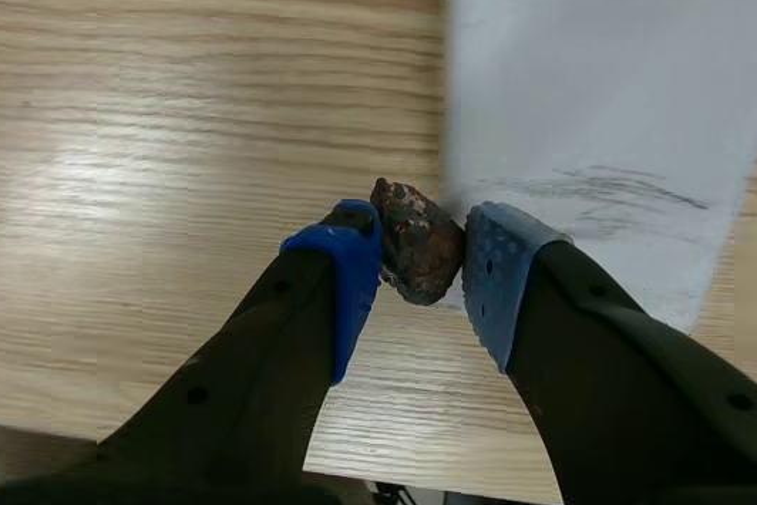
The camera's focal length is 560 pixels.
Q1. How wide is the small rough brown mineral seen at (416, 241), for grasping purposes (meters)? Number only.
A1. 0.020

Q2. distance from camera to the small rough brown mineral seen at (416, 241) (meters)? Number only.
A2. 0.131

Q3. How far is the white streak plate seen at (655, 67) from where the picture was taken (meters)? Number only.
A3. 0.100

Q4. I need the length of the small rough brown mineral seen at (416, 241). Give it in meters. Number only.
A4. 0.029

